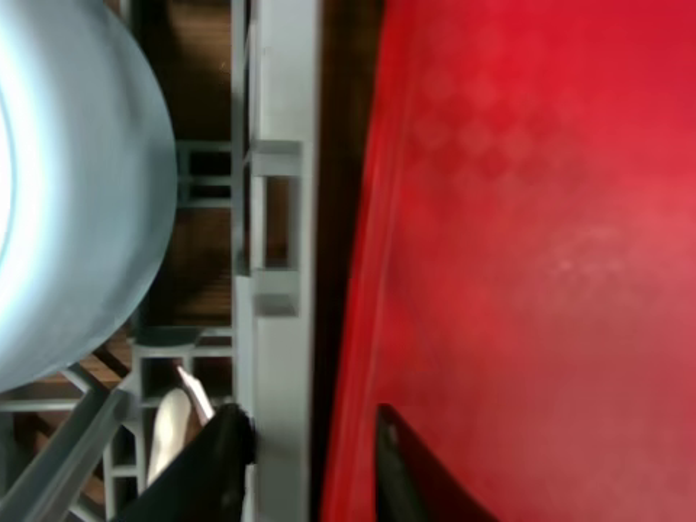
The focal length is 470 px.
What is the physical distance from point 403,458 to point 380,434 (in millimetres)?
14

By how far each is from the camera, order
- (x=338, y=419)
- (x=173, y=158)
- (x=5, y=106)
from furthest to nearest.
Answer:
(x=338, y=419), (x=173, y=158), (x=5, y=106)

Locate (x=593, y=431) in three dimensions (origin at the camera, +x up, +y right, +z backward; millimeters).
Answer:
(-75, 107, -213)

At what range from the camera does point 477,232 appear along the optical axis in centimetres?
18.8

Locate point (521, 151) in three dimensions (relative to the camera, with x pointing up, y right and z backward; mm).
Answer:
(42, 67, -187)

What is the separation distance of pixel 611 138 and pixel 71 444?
22.7cm

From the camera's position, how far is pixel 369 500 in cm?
19.3

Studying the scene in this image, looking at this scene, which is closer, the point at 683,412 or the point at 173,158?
the point at 173,158

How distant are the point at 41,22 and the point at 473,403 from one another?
0.624ft

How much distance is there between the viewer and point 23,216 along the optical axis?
0.083m

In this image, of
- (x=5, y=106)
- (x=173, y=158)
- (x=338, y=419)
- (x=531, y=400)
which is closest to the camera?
(x=5, y=106)

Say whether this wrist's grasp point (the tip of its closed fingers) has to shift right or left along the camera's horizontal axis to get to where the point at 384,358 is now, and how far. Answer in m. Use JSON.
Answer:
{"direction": "right", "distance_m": 0.022}

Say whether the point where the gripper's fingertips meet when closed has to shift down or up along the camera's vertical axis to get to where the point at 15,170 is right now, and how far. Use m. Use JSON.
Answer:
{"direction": "up", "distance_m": 0.051}

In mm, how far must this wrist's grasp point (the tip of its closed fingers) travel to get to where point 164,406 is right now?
86

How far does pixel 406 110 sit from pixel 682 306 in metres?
0.148

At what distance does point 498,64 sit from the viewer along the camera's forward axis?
0.180 meters

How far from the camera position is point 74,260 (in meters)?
0.096

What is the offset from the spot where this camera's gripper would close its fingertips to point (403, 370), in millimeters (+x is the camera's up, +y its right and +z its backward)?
(-10, 30, -96)

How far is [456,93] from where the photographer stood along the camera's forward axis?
7.03 inches

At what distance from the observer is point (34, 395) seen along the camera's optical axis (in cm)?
15.9

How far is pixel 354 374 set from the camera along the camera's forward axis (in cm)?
18.4

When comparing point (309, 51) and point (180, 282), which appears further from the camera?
point (180, 282)

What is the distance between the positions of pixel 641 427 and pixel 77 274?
23.5 cm

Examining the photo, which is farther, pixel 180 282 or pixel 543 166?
pixel 543 166

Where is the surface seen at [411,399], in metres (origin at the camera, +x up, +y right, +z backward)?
(-0.056, 0.025, -0.193)

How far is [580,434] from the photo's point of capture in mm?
212

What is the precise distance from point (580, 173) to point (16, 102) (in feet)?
0.622
